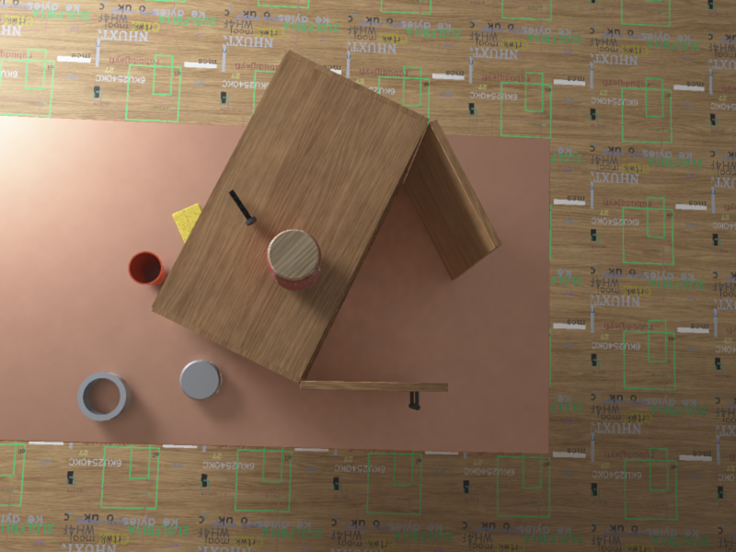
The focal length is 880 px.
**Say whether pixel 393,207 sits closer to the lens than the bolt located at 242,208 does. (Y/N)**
N

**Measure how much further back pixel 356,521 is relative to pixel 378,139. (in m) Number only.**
1.01

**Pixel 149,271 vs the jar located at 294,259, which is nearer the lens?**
jar located at 294,259

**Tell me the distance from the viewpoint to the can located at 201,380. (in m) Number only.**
1.83

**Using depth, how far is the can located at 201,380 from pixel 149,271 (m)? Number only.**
0.26

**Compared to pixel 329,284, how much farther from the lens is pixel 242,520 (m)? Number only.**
1.03

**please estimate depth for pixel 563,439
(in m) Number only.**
2.53

